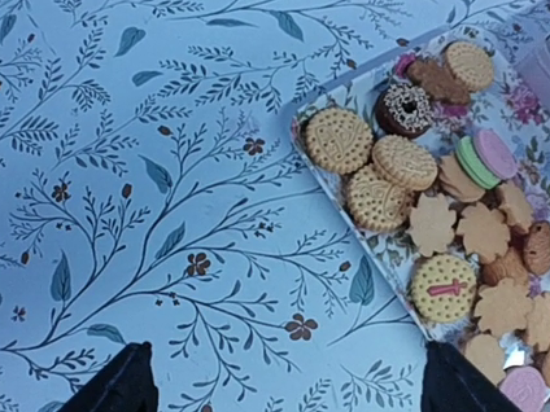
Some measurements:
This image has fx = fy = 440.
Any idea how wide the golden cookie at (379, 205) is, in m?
0.045m
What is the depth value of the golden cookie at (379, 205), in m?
0.284m
